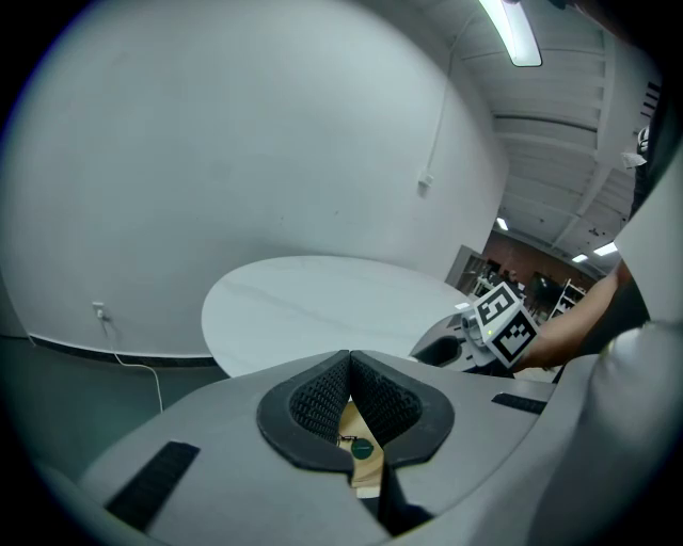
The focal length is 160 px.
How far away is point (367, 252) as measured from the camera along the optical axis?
93.7 centimetres

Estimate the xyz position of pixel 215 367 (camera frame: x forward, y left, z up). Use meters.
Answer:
(0.778, 0.819, -0.600)

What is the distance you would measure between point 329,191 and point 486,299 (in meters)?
0.692

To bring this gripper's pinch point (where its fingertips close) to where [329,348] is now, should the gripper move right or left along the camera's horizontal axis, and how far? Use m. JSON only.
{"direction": "left", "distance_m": 0.037}

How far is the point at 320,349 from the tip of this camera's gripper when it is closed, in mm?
212

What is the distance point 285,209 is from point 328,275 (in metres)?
0.335

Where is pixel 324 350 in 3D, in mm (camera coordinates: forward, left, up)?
(293, 37, -149)

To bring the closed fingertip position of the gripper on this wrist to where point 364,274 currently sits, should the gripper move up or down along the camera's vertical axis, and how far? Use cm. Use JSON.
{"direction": "up", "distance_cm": 4.7}

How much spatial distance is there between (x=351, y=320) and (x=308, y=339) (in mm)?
131

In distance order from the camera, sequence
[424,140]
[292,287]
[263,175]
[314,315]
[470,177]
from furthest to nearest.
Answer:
[470,177] → [424,140] → [263,175] → [292,287] → [314,315]

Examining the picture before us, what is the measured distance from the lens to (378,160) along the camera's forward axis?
70.0 cm

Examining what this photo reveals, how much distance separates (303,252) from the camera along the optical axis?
0.757 meters

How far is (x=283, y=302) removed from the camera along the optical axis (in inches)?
15.35

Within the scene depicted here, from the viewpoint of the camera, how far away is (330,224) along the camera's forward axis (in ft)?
2.477

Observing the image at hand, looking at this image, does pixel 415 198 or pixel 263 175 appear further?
pixel 415 198

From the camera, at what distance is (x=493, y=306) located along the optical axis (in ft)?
0.562

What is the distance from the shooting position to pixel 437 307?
597 mm

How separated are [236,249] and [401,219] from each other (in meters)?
0.910

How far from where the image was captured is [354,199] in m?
0.750

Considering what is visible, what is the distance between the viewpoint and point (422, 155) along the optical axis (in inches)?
30.96

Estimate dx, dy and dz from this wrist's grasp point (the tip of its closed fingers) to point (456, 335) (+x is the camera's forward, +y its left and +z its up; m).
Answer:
(0.123, -0.183, -0.053)

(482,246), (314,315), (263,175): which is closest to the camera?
(314,315)

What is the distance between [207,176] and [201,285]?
1.509 ft

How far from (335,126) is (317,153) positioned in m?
0.148

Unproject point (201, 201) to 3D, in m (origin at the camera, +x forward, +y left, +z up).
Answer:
(0.456, 0.532, 0.270)

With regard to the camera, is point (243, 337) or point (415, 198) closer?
point (243, 337)

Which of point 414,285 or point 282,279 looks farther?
point 414,285
